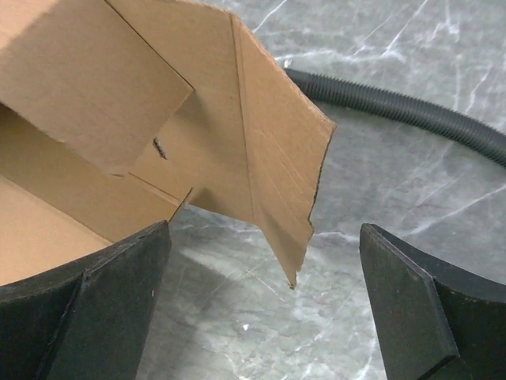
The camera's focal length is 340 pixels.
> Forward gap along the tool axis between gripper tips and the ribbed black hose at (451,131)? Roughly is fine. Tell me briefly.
16 centimeters more.
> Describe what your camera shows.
An open brown cardboard box sits on a grey marbled surface, with a dark ribbed hose behind it and two dark gripper fingers in the foreground.
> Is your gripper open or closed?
My gripper is open.
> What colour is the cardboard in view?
Light brown
